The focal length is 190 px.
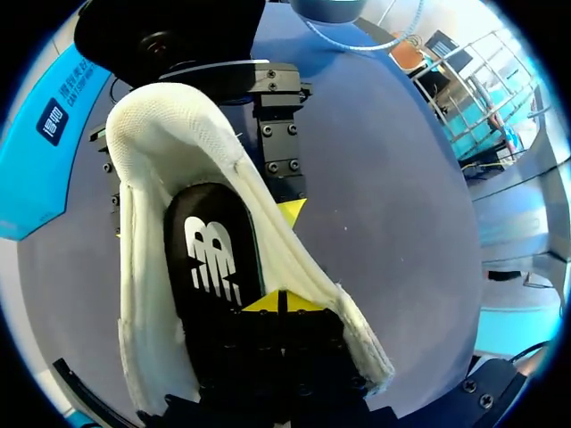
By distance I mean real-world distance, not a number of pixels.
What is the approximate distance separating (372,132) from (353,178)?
0.263ft

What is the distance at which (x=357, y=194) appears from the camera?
0.574 ft

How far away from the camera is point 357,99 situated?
0.685 feet

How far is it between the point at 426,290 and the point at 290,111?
0.236m

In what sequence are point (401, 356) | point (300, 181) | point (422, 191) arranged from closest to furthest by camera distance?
1. point (300, 181)
2. point (401, 356)
3. point (422, 191)

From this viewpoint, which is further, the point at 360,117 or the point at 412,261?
the point at 360,117

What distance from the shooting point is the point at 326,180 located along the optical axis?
0.172m

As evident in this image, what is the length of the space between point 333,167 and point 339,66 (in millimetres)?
207

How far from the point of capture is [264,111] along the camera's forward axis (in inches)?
3.29

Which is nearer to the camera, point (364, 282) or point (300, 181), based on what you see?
point (300, 181)

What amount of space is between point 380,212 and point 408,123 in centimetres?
17.7

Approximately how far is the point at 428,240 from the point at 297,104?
216mm

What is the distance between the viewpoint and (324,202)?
16.7cm

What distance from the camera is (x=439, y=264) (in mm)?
180

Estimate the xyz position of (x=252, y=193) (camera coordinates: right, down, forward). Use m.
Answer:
(-0.012, -0.009, 0.072)

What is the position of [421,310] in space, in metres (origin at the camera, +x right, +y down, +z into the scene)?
(0.167, 0.112, 0.163)

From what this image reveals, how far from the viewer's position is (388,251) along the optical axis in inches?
6.65

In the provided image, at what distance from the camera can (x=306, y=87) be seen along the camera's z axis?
8.6 centimetres

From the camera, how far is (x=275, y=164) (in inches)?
3.75

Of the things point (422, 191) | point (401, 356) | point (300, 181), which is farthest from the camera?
point (422, 191)

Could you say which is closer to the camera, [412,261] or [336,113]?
[412,261]

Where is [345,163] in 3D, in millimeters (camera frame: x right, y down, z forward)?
(63, -56, 180)

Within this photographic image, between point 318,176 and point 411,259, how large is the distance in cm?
14.0
